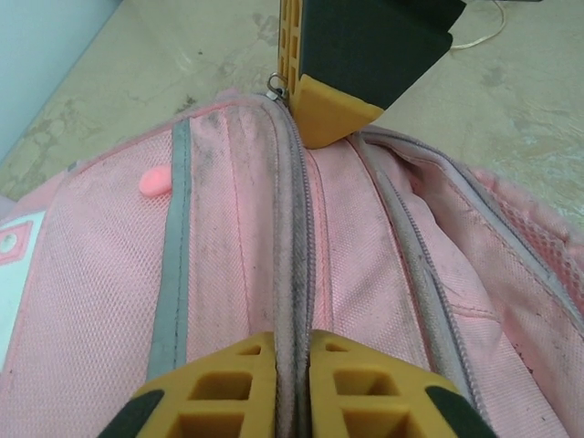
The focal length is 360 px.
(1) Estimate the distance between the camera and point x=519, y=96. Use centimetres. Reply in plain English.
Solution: Point x=519, y=96 sits about 27.3 cm away.
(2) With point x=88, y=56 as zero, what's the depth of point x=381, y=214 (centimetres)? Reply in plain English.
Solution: Just about -44.2 cm.
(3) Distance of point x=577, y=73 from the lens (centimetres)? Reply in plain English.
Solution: Depth: 26.7 cm.
